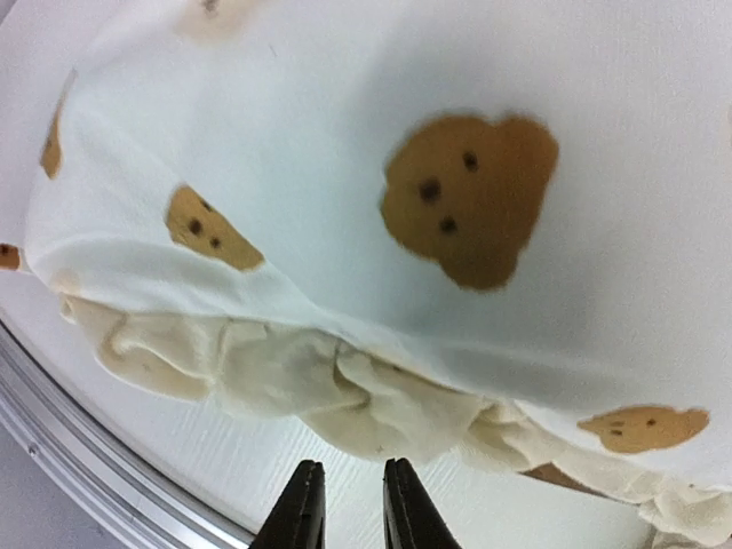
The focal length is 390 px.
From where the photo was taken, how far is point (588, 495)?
23.1 centimetres

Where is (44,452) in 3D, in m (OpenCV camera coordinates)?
(-0.299, 0.169, 0.264)

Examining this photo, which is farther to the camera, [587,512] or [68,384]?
[68,384]

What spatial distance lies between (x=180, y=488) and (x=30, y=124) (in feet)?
1.282

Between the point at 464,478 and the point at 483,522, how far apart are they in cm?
4.3

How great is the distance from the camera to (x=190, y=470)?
258 mm

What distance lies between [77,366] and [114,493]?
11.4 cm

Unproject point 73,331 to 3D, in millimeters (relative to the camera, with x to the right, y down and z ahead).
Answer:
(-244, 48, 275)

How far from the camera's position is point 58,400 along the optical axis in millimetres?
269

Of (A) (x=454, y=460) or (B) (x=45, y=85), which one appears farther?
(B) (x=45, y=85)

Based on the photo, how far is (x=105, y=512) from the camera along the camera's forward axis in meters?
0.255

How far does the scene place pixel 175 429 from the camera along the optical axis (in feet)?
0.854

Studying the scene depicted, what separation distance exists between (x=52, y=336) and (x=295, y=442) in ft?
0.792

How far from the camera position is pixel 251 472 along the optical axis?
0.832 ft

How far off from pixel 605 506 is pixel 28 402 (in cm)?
51.4

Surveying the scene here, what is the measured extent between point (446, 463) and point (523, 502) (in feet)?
0.231

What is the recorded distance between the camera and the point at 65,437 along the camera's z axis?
264 millimetres

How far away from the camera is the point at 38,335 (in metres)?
0.279

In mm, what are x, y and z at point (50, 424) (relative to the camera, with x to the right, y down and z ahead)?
(-282, 137, 266)

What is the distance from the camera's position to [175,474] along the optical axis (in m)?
0.258
